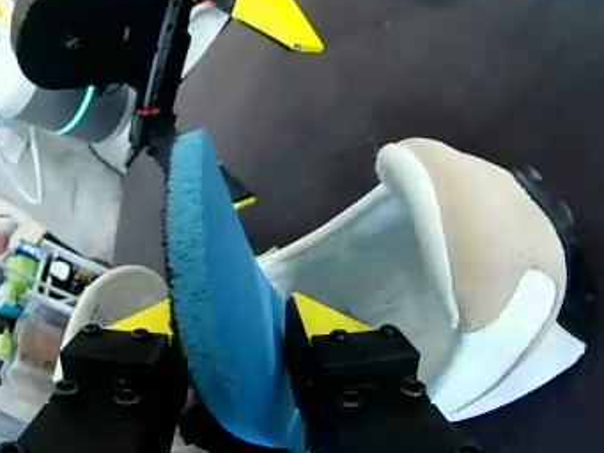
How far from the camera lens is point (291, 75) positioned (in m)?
0.401

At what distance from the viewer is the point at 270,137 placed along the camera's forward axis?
382mm

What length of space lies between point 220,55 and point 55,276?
1741mm

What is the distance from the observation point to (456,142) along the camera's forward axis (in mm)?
215

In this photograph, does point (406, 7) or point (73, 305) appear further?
point (73, 305)

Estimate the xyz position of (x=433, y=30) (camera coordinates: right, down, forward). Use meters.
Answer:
(0.112, -0.151, 0.259)

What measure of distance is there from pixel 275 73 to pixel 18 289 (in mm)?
1926

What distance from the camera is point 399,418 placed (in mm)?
69

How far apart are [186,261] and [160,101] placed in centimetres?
17.7

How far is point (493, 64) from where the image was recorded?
208mm

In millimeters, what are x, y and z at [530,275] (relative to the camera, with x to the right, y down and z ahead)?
(61, 15, 85)

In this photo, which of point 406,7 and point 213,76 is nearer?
point 406,7

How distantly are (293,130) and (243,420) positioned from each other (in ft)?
1.016

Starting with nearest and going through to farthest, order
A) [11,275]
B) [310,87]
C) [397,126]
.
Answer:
1. [397,126]
2. [310,87]
3. [11,275]

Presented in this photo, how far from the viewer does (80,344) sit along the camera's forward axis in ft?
0.246

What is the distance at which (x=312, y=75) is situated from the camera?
0.367 m

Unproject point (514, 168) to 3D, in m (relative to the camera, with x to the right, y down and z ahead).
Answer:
(0.118, -0.026, 0.181)

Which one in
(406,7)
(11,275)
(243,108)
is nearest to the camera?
(406,7)

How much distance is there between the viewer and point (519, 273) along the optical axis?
0.085 m

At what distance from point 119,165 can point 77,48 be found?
760 millimetres

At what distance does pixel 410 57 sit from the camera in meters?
0.270

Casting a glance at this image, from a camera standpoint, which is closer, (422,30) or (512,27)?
(512,27)

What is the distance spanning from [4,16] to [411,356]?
536.7 cm
